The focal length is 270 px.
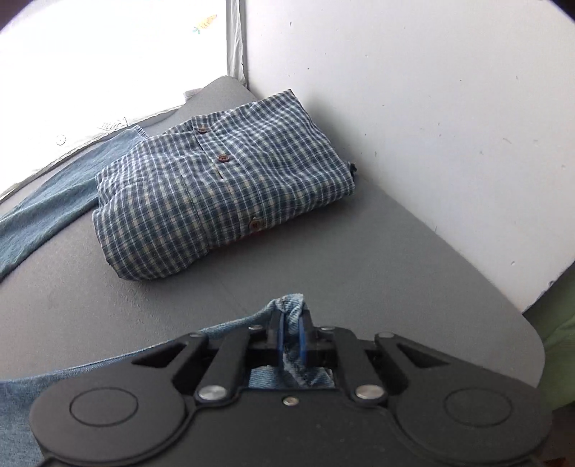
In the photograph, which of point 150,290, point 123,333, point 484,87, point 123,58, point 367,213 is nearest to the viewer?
point 484,87

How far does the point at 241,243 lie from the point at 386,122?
0.206 meters

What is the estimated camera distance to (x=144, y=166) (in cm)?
25.1

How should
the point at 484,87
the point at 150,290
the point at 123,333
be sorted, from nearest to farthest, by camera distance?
the point at 484,87
the point at 123,333
the point at 150,290

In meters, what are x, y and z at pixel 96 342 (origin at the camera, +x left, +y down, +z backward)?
(0.183, 0.087, -0.188)

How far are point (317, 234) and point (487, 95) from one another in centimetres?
21.4

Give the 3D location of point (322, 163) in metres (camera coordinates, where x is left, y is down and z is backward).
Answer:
(-0.032, -0.094, -0.284)

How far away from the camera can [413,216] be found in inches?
10.98

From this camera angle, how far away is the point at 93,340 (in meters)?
0.189

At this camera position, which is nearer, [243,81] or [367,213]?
[367,213]

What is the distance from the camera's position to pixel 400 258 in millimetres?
249

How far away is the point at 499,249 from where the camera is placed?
19.3 cm

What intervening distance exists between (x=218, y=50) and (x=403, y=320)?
2.131 ft

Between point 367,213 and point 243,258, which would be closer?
point 243,258

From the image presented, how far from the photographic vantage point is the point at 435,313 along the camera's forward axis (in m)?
0.208

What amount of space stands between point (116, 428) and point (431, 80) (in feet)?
0.962

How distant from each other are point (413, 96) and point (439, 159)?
6.8 centimetres

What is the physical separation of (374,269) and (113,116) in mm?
641

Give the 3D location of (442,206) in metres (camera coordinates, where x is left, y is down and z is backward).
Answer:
(-0.151, -0.043, -0.240)

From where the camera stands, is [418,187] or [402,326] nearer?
[402,326]

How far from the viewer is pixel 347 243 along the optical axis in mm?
267

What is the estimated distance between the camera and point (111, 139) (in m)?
0.443

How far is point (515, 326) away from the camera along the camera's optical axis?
17.7cm
